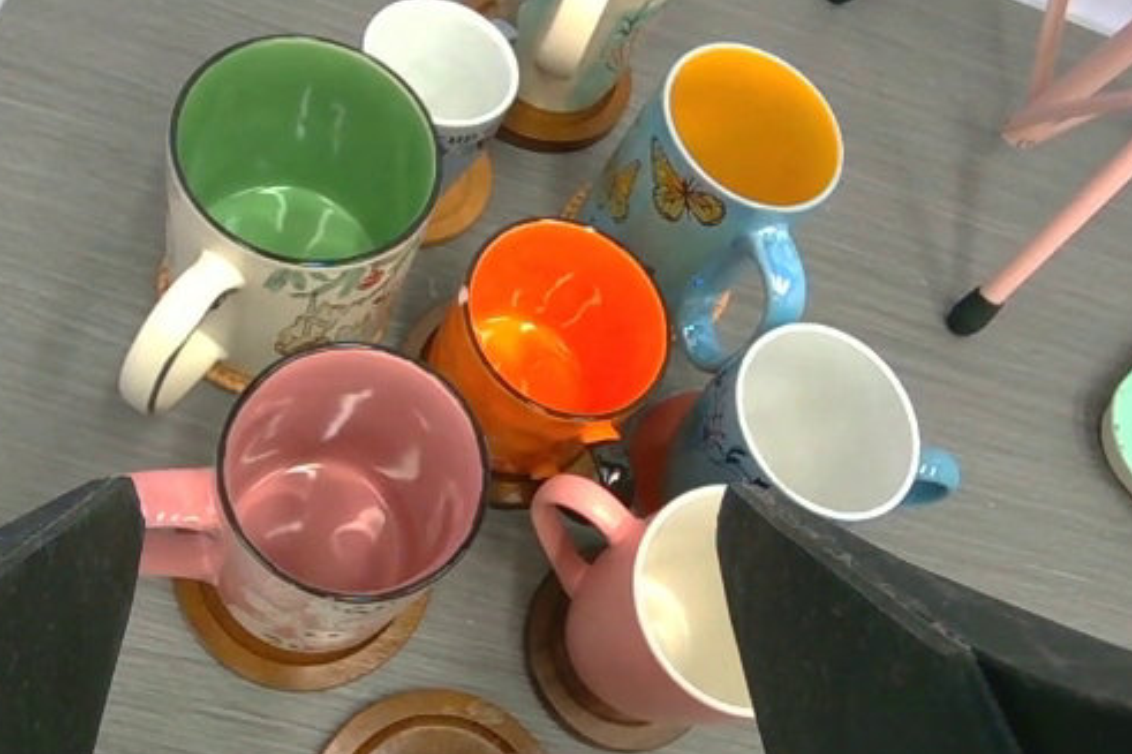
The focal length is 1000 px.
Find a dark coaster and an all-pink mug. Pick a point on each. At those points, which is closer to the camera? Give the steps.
Dark coaster: pixel (591, 720), depth ≈ 42.1 cm
All-pink mug: pixel (651, 639), depth ≈ 33.4 cm
Depths: 33.4 < 42.1
Answer: all-pink mug
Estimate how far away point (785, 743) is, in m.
0.12
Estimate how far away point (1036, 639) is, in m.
0.09
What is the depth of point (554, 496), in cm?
36.9
